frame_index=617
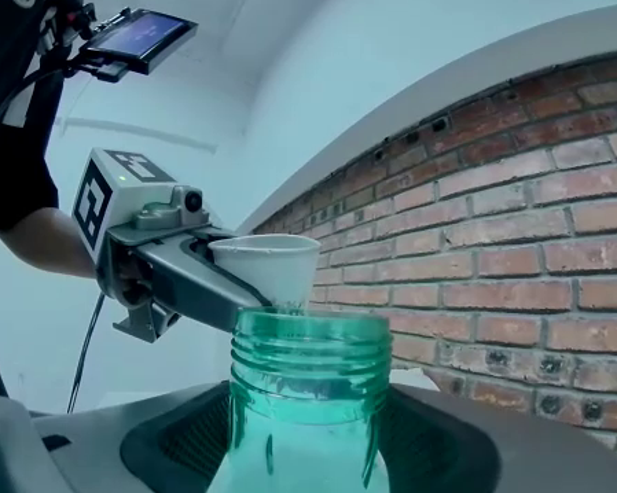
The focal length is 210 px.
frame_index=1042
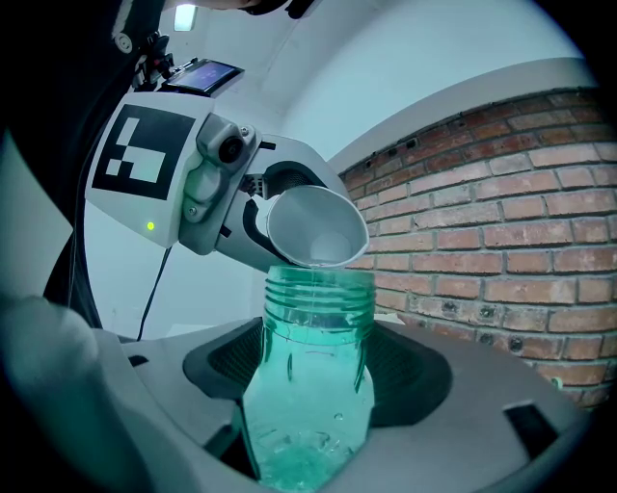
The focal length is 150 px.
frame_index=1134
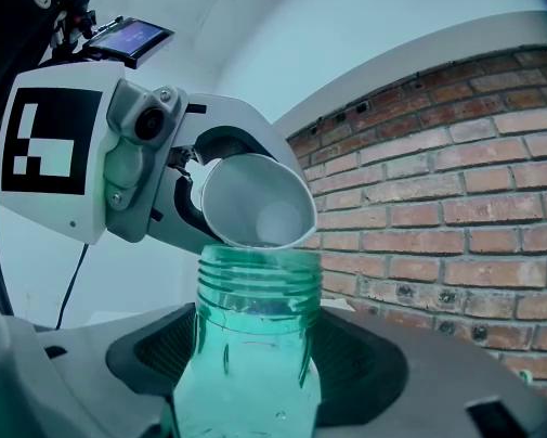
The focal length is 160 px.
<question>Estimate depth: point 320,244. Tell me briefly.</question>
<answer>48.1 cm.</answer>
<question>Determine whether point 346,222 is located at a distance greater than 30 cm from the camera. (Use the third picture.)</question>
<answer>yes</answer>
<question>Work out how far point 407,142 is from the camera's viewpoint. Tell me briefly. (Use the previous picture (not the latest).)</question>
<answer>38.0 cm, roughly.</answer>
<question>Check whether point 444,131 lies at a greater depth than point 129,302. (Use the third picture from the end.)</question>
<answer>yes</answer>
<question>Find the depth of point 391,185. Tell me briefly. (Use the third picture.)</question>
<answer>Approximately 35.2 cm.</answer>
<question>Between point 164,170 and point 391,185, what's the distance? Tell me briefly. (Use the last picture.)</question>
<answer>roughly 44.2 cm</answer>
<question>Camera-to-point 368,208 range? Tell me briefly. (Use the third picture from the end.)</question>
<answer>Maybe 57.1 cm.</answer>
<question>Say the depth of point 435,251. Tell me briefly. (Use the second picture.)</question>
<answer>It's about 30.3 cm away.</answer>
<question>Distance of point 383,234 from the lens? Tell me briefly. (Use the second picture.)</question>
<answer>It's 44.4 cm away.</answer>
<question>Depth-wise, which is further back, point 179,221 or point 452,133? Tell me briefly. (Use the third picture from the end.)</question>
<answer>Point 452,133 is farther.</answer>
